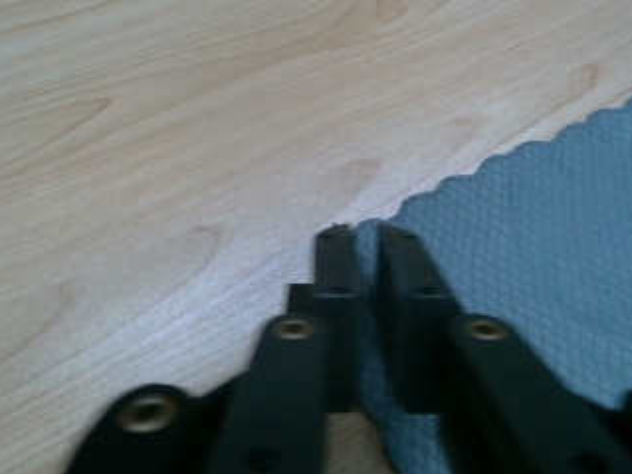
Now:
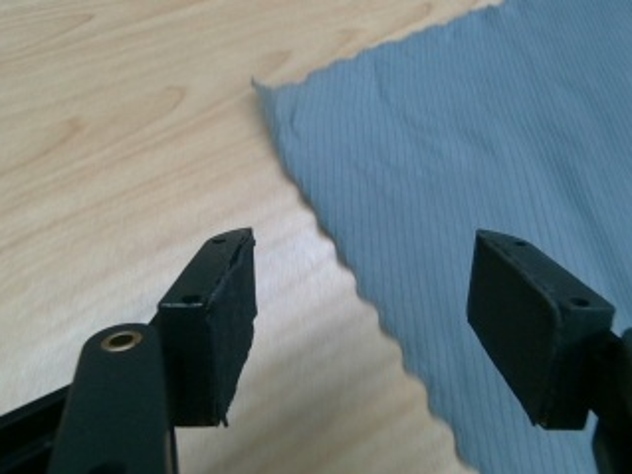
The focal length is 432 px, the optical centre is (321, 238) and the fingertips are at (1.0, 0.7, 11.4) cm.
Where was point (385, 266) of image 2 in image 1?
out of view
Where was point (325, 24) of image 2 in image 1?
[432, 109]
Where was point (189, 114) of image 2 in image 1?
[225, 278]
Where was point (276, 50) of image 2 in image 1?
[358, 158]
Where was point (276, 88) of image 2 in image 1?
[355, 230]
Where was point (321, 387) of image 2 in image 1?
out of view
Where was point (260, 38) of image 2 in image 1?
[335, 136]
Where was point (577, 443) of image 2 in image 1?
out of view
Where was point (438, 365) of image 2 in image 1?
out of view
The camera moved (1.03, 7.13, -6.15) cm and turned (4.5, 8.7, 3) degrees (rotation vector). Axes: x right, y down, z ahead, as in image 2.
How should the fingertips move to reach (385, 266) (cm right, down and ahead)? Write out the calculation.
Same point in image 1: out of view, so can't triangulate
Depth by eye ≈ 14.5 cm
Right of the camera = (x - centre x) * depth / focal length = (385 - 321) * 14.5 / 432 = 2.1 cm
Down from the camera = (y - centre y) * depth / focal length = (266 - 238) * 14.5 / 432 = 0.9 cm
Offset = (right, down, depth) - fingertips = (2.1, 0.9, 14.5) - (1.0, 0.7, 11.4) = (1.1, 0.2, 3.1) cm
Between the fingers? no
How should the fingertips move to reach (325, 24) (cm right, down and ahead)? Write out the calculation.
Same point in image 1: (432, 109)
Lens distortion: small
Corrected for the turn = (432, 109) rotated by (-4.5, -8.7, -3) degrees = (357, 144)
Shift in y = 144 - 24 = 120 px
Pixels from centre = 144 - 238 = -94 px
Depth = (focal length * move down - pixels from centre * move ahead) / shift = (432 * 7.13 - (-94) * (-6.15)) / 120 = (3080.16 - 578.1) / 120 = 2502.06 / 120 = 20.9 cm
Right of the camera = (x - centre x) * depth / focal length = (325 - 321) * 20.9 / 432 = 0.2 cm
Down from the camera = (y - centre y) * depth / focal length = (24 - 238) * 20.9 / 432 = -10.4 cm
Offset = (right, down, depth) - fingertips = (0.2, -10.4, 20.9) - (1.0, 0.7, 11.4) = (-0.8, -11.1, 9.5) cm
Between the fingers? no
